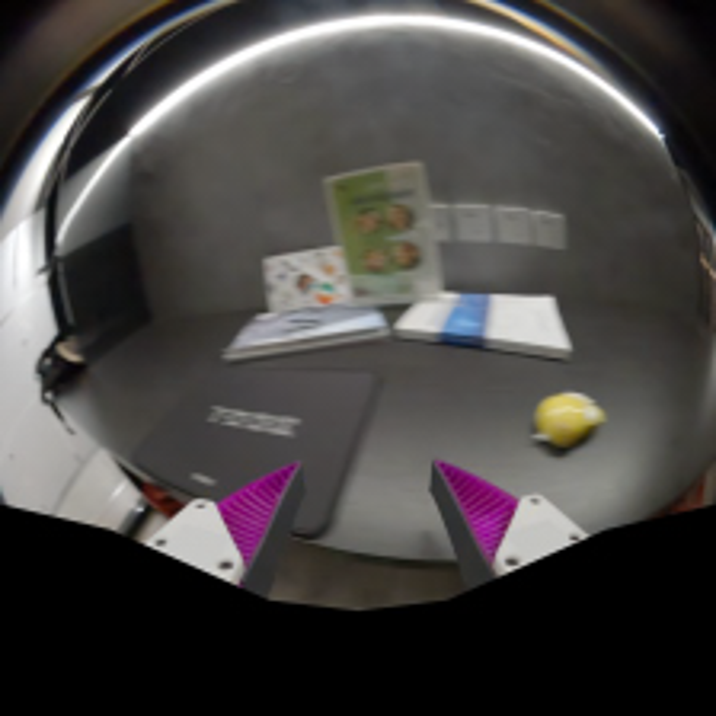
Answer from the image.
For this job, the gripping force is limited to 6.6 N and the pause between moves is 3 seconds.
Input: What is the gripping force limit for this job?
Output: The gripping force limit is 6.6 N.
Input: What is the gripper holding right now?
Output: Nothing; its fingers are open.
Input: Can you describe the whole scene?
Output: A two-fingered gripper faces a dark tabletop set against a grey wall. On the table are a flat dark rectangular item with pale lettering, some books or booklets, a few of them standing upright, and a small rounded yellow object. A row of pale rectangular plates is on the wall, and a bright strip of light curves across the top.
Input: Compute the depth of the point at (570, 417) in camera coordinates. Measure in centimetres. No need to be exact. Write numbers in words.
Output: Twenty-one centimetres.
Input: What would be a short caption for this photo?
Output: Open gripper facing a dark table with books
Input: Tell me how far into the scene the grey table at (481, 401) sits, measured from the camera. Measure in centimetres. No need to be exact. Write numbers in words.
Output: Thirty-one centimetres.
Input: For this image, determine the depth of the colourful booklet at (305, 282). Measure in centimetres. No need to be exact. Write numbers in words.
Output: Sixty-eight centimetres.
